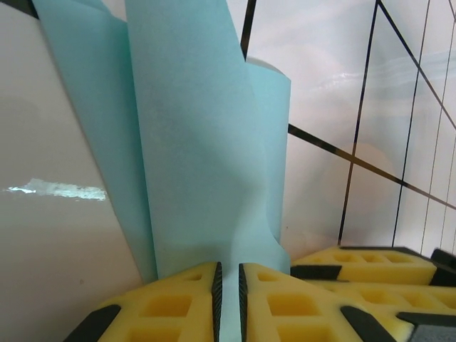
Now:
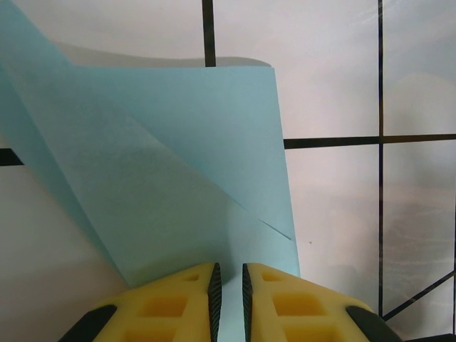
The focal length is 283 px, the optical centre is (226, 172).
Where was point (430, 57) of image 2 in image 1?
[393, 109]
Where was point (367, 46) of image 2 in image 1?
[356, 77]
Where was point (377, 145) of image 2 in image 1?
[349, 162]
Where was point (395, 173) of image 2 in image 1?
[358, 193]
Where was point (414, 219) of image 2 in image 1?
[364, 241]
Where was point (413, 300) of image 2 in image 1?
hidden
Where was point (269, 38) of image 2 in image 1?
[294, 34]
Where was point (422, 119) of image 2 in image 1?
[381, 156]
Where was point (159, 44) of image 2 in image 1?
out of view
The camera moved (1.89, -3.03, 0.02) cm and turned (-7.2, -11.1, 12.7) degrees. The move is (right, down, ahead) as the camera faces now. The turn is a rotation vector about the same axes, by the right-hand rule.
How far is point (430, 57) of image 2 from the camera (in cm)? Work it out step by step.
Match in image 1: (393, 109)
Lens distortion: small
With the camera's turn undone = (393, 109) rotated by (7.2, 11.1, -12.7) degrees = (461, 8)
Parallax in y = 8 - 57 = -49 px
Pixels from centre = 8 - 172 = -164 px
Depth = (focal length * move down - pixels from centre * move ahead) / parallax = (283 * (-3.03) - (-164) * 0.02) / (-49) = (-857.49 - (-3.28)) / (-49) = -854.21 / (-49) = 17.4 cm
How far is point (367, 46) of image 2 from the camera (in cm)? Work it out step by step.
Match in image 1: (356, 77)
Lens distortion: small
With the camera's turn undone = (356, 77) rotated by (7.2, 11.1, -12.7) degrees = (406, -17)
Parallax in y = -17 - 46 = -63 px
Pixels from centre = -17 - 172 = -189 px
Depth = (focal length * move down - pixels from centre * move ahead) / parallax = (283 * (-3.03) - (-189) * 0.02) / (-63) = (-857.49 - (-3.78)) / (-63) = -853.71 / (-63) = 13.6 cm
